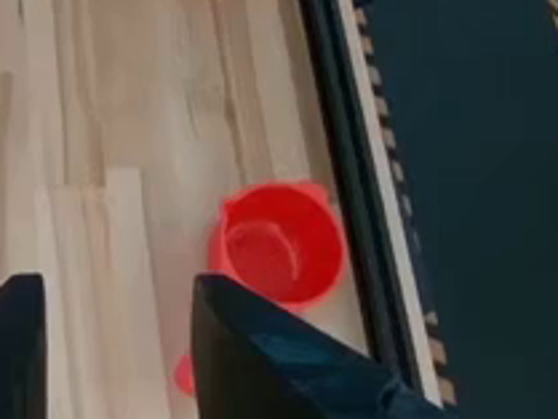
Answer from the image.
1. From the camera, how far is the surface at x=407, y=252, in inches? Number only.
23.5
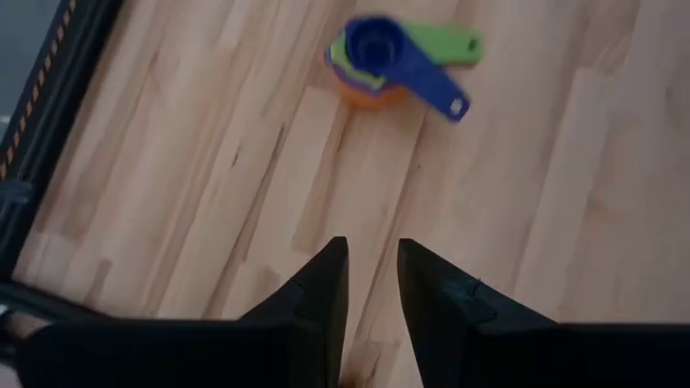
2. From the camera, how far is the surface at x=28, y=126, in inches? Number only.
15.2
